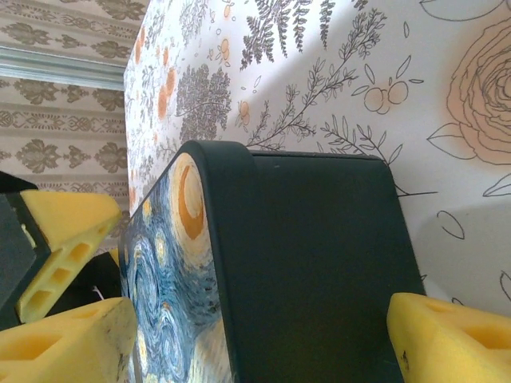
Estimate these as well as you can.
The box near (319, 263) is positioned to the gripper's right.
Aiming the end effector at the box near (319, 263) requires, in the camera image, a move up.
